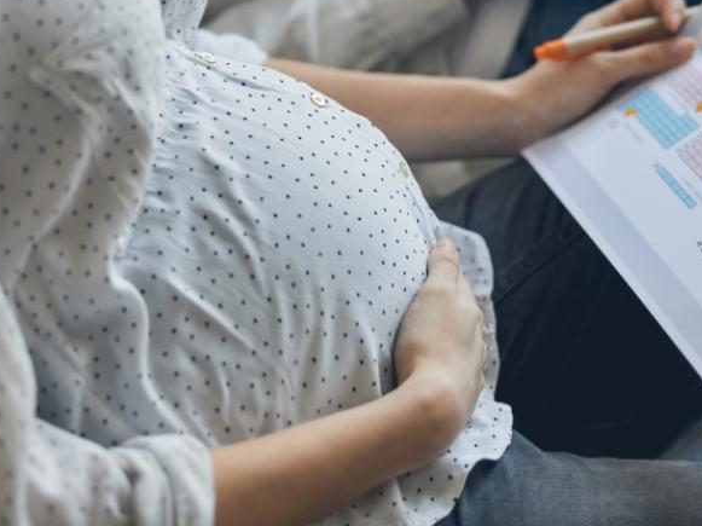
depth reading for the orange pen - 125 cm.
